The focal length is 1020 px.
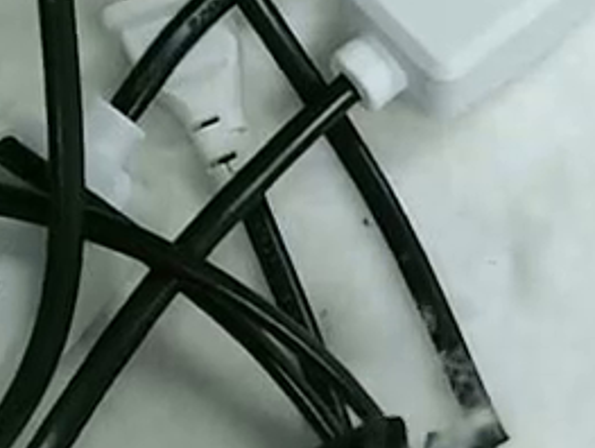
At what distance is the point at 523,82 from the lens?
185 millimetres

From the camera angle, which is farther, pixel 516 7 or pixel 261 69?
pixel 261 69

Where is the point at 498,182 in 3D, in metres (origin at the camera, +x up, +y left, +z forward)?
(0.008, -0.036, 0.181)

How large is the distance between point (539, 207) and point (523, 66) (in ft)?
0.080

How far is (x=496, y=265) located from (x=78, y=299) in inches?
2.86

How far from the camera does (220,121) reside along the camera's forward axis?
188 mm

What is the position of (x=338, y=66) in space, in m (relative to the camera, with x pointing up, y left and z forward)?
(0.026, -0.007, 0.174)

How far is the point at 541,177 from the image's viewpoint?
0.180 meters

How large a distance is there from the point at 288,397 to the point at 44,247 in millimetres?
46

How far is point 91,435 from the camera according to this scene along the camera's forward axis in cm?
18.5

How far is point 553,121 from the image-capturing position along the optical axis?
0.182 m

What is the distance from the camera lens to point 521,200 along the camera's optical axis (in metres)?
0.180

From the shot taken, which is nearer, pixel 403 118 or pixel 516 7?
pixel 516 7

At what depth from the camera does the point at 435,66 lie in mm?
163

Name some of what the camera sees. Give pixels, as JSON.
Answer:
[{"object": "black cord", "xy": [270, 21]}]

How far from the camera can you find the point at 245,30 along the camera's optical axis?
192mm

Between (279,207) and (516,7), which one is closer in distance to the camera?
(516,7)
